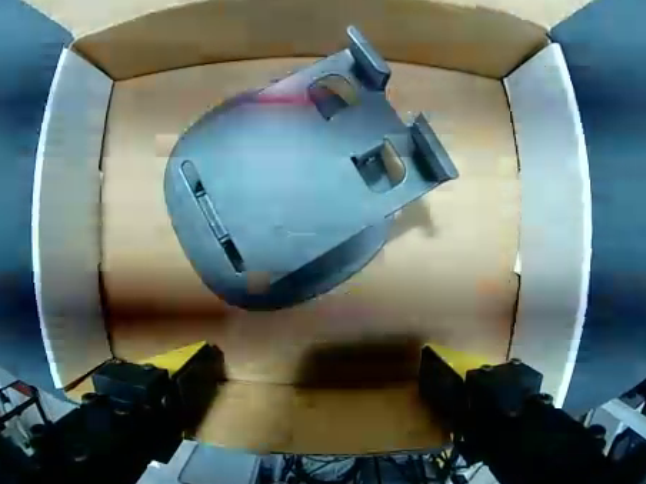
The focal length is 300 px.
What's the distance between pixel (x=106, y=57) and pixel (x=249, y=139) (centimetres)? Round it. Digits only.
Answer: 8
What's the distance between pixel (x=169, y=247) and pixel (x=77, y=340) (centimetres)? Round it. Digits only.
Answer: 7
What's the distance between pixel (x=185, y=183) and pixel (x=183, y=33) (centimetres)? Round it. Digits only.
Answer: 6
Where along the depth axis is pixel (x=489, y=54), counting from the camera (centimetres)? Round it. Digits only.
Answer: 9
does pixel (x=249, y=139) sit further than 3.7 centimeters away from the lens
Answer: yep
